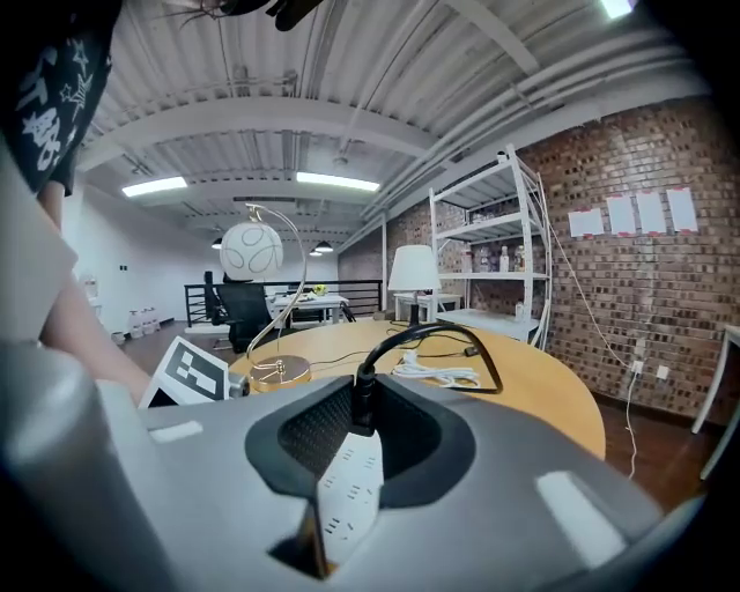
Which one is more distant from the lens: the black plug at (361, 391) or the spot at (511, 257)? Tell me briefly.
The spot at (511, 257) is more distant.
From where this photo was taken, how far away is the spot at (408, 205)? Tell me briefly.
Roughly 9.3ft from the viewpoint.
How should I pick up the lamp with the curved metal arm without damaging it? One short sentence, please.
Hold it by its base and steady the arm so the hanging shade doesn't swing.
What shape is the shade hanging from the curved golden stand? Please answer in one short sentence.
It is round like a ball.
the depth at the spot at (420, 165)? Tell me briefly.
About 6.7ft.
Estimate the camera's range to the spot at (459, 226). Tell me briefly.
Estimated at 6.4ft.
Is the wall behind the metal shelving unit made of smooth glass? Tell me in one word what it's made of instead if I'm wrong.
Brick
